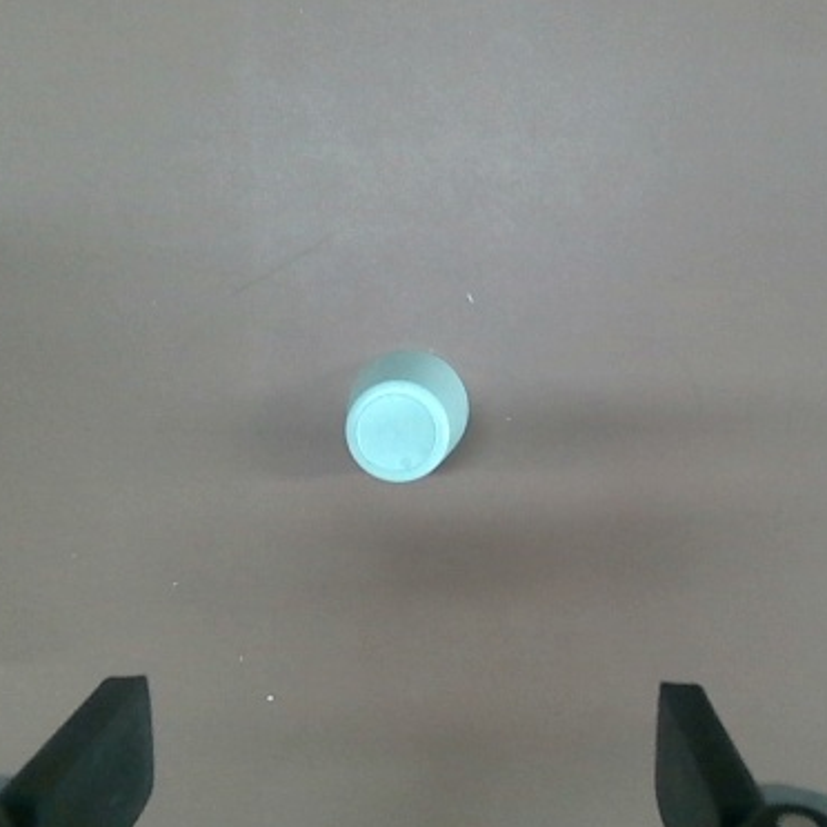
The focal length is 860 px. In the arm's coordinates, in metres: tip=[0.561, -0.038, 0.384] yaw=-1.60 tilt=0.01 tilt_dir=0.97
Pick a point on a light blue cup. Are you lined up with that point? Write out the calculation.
Light blue cup: pixel (407, 414)
Going straight down, the gripper lands at: (451, 438)
Error right in the picture ≈ -0.023 m
Error up in the picture ≈ 0.015 m
Picture right, in the arm's axes = (cos(yaw), sin(yaw)) = (cos(-1.60), sin(-1.60)) = (-0.029, -1.000)
Picture up, in the arm's axes = (-sin(yaw), cos(yaw)) = (1.000, -0.029)
Move = error right × picture right + error up × picture up = -0.023 × (-0.029, -1.000) + 0.015 × (1.000, -0.029) = (0.016, 0.023) m
Goal = tip + move = (0.561, -0.038) + (0.016, 0.023) = (0.577, -0.015) m
Length of the move = √(0.016² + 0.023²) = 0.028 m
Lined up (within 0.02 m)? 0.028 ≥ 0.02, so no
